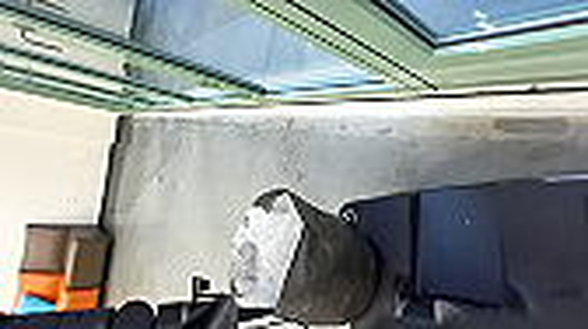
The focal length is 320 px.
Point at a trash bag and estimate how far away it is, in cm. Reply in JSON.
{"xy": [306, 267], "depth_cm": 63.6}
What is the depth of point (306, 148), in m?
1.43
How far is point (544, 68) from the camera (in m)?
0.72
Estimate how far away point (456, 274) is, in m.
0.68
